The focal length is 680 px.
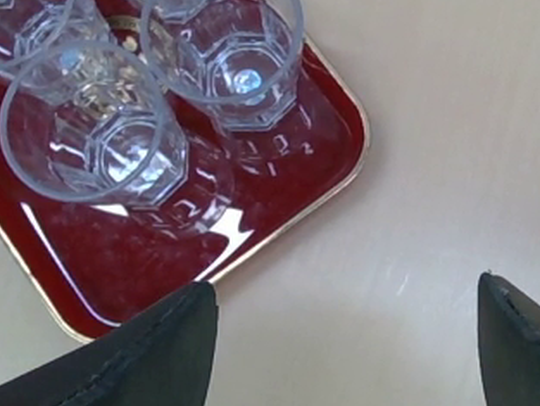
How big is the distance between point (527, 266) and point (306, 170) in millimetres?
113

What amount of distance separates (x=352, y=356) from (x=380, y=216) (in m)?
0.07

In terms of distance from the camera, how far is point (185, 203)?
330 millimetres

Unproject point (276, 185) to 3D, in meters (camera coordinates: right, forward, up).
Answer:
(0.004, 0.325, 0.008)

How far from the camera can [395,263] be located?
0.31 meters

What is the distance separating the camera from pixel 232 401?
12.34 inches

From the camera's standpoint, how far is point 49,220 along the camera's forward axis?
0.34 m

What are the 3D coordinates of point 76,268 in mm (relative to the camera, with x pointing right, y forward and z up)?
(-88, 332, -31)

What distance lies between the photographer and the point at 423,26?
331mm

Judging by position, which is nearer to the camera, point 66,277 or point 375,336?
point 375,336

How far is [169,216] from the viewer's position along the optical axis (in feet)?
1.08

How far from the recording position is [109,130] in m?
0.33

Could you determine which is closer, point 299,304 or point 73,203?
point 299,304

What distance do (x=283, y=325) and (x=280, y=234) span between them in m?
0.04

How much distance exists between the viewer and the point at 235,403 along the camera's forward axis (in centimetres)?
31.3

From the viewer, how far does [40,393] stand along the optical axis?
90 millimetres

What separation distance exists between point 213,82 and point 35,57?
0.266 ft

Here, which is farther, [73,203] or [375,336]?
[73,203]

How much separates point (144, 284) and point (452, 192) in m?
0.15

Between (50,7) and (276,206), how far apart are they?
5.78 inches

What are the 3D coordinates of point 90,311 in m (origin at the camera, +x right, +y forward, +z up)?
(-0.080, 0.324, -0.049)
